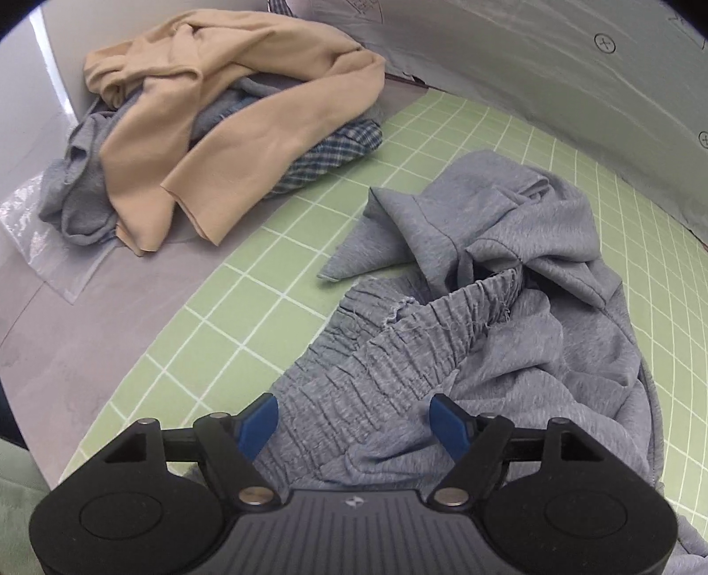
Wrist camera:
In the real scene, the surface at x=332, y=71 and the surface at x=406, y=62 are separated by 28.2 centimetres, point to point.
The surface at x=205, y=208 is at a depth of 22.9 centimetres.
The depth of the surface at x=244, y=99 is 22.4 centimetres.
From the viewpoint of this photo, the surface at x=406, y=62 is 42.6 centimetres away.
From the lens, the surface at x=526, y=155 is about 34.3 centimetres away.
